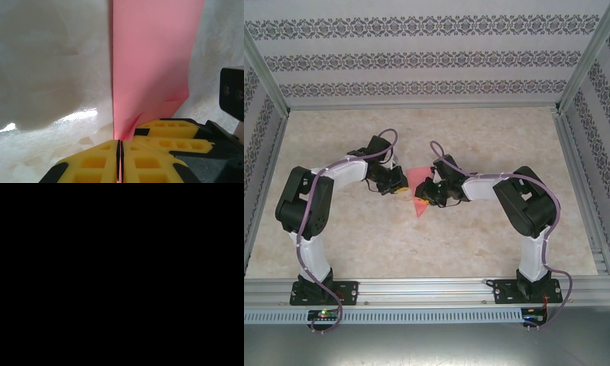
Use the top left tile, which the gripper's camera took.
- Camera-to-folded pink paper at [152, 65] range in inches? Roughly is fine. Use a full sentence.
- In camera coordinates, the folded pink paper at [152, 65] has a depth of 5 inches.
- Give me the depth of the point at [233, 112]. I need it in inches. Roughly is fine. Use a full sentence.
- From the viewpoint of this photo, the point at [233, 112] is 5 inches away.
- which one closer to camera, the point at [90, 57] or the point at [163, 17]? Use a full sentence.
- Comparing the point at [90, 57] with the point at [163, 17], the nearer to the camera is the point at [90, 57].
